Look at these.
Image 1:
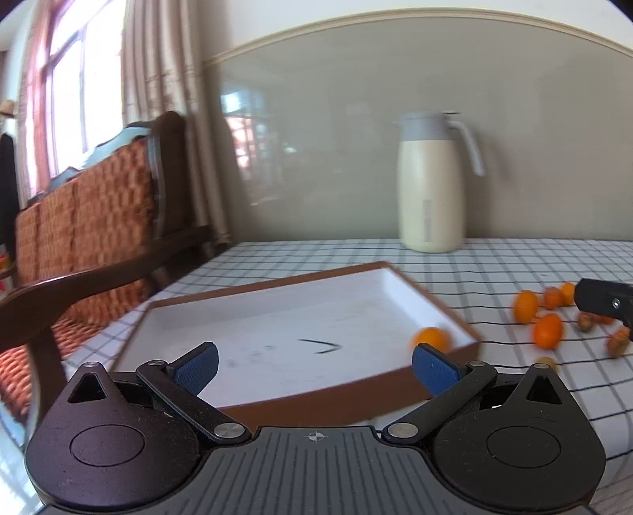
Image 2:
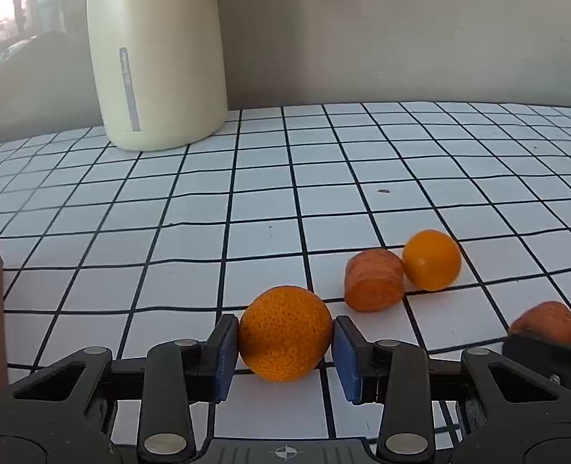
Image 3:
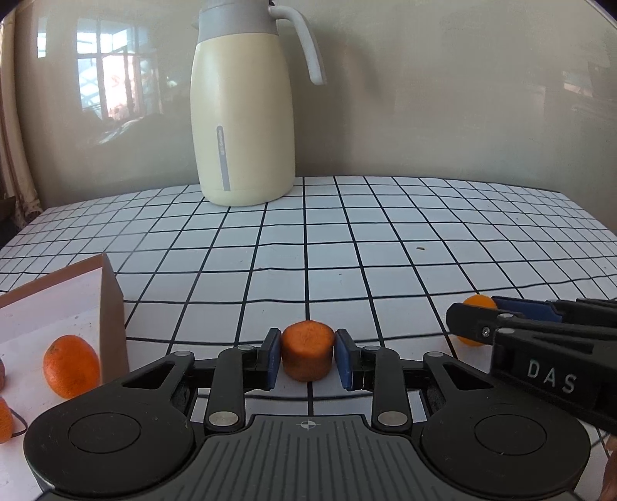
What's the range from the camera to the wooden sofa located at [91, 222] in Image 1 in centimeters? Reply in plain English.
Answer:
I'd estimate 74 cm.
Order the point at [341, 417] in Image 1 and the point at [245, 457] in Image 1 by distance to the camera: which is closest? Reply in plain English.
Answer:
The point at [245, 457] in Image 1 is nearer.
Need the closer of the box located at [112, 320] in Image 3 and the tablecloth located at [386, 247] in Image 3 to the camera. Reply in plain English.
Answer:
Looks like the box.
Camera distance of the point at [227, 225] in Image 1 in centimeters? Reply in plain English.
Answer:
I'd say 83 cm.
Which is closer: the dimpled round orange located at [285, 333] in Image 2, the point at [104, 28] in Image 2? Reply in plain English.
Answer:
The dimpled round orange located at [285, 333] in Image 2 sits closer.
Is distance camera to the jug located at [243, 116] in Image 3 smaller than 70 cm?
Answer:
yes
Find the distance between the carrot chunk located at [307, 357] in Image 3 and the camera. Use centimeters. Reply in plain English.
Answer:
Looks like 14 cm.
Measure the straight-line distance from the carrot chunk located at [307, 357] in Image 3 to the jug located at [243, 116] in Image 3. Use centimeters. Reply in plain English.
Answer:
Around 27 cm, point to point.
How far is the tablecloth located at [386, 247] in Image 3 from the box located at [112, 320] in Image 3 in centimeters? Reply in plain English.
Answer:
Looks like 24 cm.
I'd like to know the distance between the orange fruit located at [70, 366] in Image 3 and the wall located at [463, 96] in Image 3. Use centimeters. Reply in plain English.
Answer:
Looks like 60 cm.
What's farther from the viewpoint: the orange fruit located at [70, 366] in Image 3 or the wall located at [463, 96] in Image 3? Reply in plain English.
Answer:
The wall is more distant.
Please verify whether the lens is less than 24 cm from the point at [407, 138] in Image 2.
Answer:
no
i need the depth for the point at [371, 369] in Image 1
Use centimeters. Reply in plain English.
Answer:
The depth is 27 cm.
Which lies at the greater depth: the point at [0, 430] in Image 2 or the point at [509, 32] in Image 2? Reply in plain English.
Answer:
The point at [509, 32] in Image 2, it's more distant.
